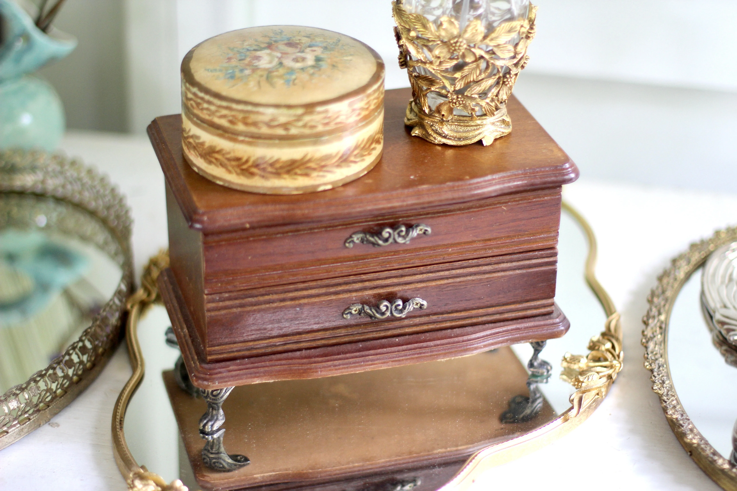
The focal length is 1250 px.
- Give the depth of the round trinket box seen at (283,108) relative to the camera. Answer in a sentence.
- The round trinket box seen at (283,108) has a depth from the camera of 67.4 cm.
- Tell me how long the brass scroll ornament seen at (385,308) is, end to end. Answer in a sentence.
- From one end to the other, the brass scroll ornament seen at (385,308) is roughly 5.0 cm.
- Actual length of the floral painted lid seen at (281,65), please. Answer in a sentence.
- The longest visible dimension of the floral painted lid seen at (281,65) is 11.3 cm.
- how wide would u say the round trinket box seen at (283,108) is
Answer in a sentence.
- The real-world width of the round trinket box seen at (283,108) is close to 11.1 cm.
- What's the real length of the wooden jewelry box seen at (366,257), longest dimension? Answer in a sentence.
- At its longest, the wooden jewelry box seen at (366,257) measures roughly 23.6 cm.
